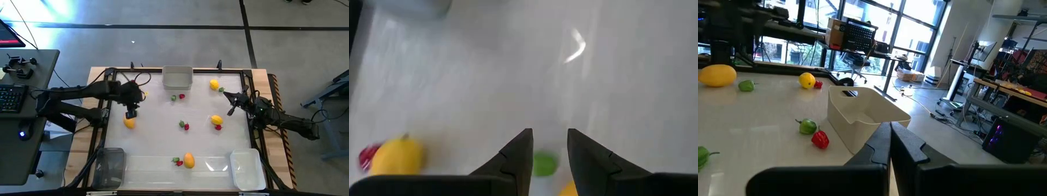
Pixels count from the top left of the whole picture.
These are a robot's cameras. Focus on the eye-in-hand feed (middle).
Would you say the blurred yellow fruit @ [397, 157] is less than 7.8 centimetres from the gripper's fingertips? True or false?
Answer:
false
